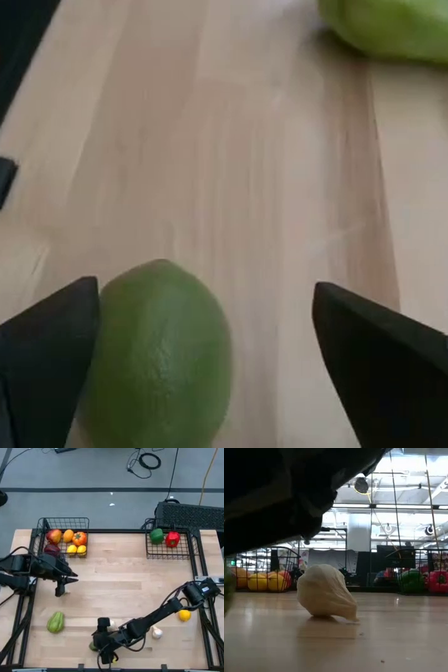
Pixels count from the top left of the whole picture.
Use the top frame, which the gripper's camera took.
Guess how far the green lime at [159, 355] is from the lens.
About 96 millimetres
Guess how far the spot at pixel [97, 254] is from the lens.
About 154 millimetres
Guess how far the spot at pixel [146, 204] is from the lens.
About 168 millimetres
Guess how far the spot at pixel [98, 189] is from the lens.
About 169 millimetres
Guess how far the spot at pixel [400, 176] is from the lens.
About 190 millimetres
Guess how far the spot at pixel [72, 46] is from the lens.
About 212 millimetres
